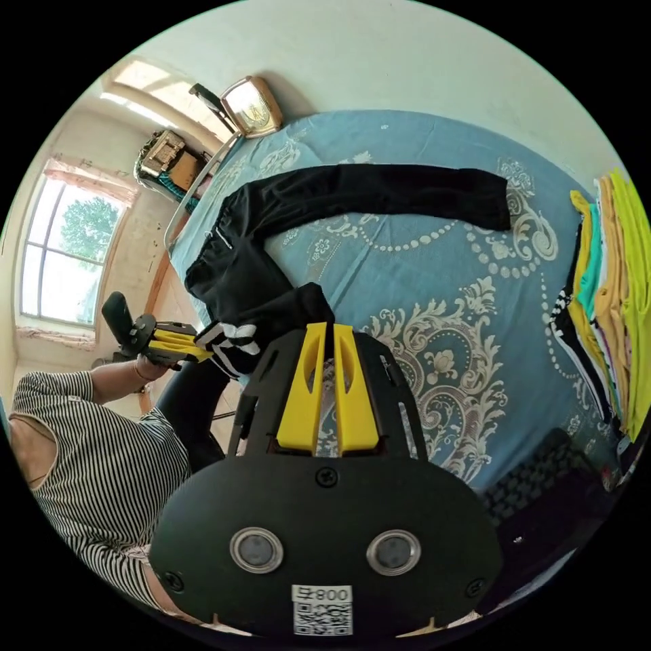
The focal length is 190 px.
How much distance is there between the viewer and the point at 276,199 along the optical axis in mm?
433

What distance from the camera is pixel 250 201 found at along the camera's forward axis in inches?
18.45

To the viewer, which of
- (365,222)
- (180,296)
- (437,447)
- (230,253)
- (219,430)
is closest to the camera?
(437,447)

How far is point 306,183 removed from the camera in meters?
0.369

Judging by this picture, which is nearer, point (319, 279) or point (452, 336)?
point (452, 336)

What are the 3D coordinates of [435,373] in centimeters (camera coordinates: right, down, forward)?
(15.5, 6.1, 24.9)

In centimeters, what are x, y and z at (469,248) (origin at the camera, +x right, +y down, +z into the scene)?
(22.6, -13.4, 23.8)

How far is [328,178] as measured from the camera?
336 mm

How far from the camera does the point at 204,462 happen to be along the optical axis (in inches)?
14.59

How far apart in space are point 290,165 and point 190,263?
1.788 ft

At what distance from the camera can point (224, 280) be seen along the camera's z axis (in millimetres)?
478

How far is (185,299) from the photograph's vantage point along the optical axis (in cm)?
162.0

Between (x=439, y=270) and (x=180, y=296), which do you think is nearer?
(x=439, y=270)

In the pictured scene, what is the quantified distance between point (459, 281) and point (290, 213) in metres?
0.380

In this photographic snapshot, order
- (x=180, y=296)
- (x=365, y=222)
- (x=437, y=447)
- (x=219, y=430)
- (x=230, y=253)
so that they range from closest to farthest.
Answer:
(x=437, y=447) → (x=365, y=222) → (x=230, y=253) → (x=219, y=430) → (x=180, y=296)

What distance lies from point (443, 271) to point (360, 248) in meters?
0.150

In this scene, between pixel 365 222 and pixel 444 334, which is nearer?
pixel 444 334

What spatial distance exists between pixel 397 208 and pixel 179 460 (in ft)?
2.407

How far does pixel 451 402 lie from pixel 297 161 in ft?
2.316

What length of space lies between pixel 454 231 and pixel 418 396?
27.3 centimetres

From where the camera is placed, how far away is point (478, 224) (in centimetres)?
22.8

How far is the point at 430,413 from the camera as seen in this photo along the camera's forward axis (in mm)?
244

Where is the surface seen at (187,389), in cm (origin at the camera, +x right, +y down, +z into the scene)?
(-40.9, 16.5, 44.8)
